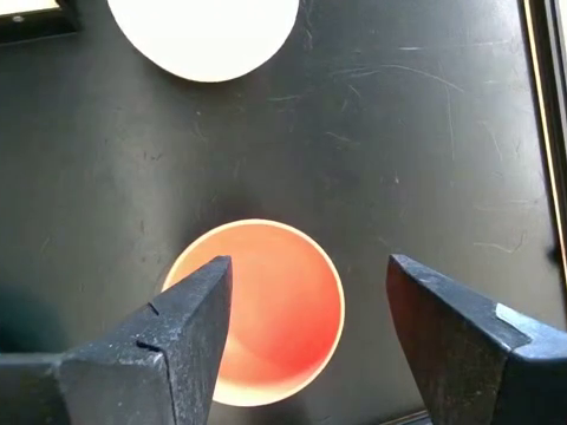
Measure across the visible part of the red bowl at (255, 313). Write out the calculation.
Real size ≈ 14.8 cm
Edges: (224, 225), (301, 389)
Apparent size = √((301 − 224)² + (389 − 225)²) = 181 px
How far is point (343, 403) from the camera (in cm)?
39.9
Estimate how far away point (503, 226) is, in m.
0.433
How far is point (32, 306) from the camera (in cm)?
34.2
